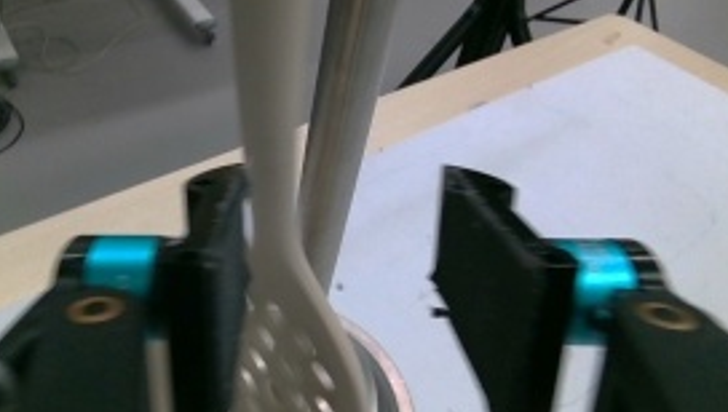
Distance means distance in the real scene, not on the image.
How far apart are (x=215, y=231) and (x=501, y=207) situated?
4.6 cm

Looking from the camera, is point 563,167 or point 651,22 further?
point 651,22

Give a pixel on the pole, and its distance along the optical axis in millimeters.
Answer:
[362,68], 158 millimeters

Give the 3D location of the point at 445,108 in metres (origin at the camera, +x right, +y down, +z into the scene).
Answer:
(0.076, -0.094, 0.570)

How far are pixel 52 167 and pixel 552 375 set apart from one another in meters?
1.396

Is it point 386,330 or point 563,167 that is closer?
point 386,330

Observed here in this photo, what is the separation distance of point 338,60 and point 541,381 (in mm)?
101

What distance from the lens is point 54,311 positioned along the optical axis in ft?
0.212

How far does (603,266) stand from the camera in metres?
0.084

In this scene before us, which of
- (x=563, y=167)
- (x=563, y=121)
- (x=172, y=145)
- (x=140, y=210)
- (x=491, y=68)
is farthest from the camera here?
(x=172, y=145)

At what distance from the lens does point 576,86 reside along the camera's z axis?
62.7cm

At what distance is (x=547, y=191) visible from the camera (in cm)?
49.6

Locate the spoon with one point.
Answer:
[287,268]

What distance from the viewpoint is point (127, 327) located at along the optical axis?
63mm

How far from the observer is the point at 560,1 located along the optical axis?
2412mm

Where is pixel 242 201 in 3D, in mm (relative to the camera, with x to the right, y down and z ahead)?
(-24, -1, 111)

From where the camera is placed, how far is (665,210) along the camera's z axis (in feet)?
1.668

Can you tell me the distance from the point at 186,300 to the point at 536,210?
43.0 cm

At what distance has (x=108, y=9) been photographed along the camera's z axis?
5.798 ft
